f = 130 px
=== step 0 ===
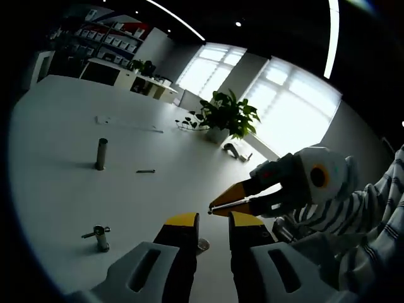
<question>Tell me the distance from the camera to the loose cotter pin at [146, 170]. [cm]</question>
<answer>30</answer>
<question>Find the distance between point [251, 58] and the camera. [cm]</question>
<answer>236</answer>
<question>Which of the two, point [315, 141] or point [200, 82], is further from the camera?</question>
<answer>point [200, 82]</answer>
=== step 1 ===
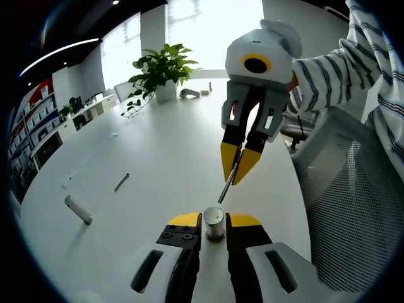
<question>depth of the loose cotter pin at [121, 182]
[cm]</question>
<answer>23</answer>
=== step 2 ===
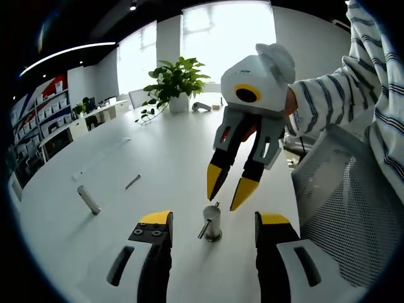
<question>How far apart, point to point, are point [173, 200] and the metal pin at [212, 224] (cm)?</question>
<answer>12</answer>
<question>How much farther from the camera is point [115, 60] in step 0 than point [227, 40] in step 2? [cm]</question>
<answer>101</answer>
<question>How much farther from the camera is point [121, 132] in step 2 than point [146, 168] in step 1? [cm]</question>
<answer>30</answer>
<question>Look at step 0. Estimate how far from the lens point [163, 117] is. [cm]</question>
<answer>72</answer>
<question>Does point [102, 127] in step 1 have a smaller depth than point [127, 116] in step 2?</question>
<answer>yes</answer>
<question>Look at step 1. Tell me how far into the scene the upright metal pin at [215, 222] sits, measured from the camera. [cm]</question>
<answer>11</answer>
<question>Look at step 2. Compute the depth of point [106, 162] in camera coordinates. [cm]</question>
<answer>33</answer>
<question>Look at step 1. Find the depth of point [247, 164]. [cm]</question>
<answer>15</answer>
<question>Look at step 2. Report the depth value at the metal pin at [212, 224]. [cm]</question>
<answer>14</answer>
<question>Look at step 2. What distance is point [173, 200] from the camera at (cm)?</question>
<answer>23</answer>
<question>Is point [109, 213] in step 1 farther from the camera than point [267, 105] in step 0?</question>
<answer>no</answer>
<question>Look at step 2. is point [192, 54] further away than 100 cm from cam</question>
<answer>yes</answer>
